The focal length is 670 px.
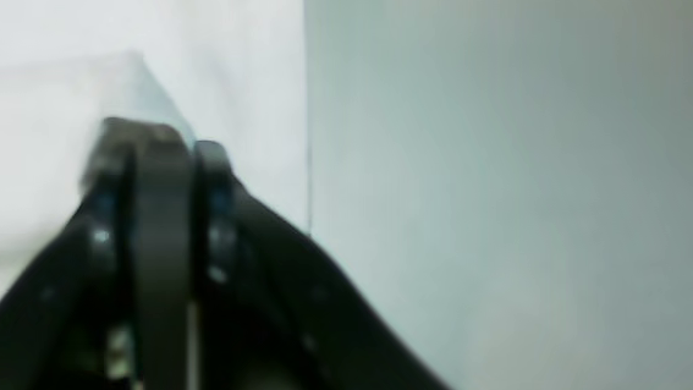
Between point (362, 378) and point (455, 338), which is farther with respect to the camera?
point (455, 338)

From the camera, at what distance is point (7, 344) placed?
0.07 metres

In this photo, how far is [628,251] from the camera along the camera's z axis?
0.18 meters

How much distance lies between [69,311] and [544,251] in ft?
0.43

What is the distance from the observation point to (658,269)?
7.00 inches

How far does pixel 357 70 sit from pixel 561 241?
68 mm

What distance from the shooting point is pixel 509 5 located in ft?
0.64

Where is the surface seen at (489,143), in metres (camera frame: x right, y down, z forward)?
(0.036, -0.013, 0.184)

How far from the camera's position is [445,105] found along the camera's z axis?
7.32 inches

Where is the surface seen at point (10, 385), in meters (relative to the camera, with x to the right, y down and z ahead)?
(-0.034, 0.020, 0.063)

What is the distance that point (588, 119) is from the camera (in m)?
0.19

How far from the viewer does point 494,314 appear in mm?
173

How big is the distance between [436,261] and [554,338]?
0.107 ft

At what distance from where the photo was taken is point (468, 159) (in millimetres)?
183

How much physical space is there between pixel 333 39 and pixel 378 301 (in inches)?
2.85

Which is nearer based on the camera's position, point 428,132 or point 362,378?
point 362,378

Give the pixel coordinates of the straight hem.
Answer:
[291,4]

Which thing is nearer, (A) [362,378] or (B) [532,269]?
(A) [362,378]
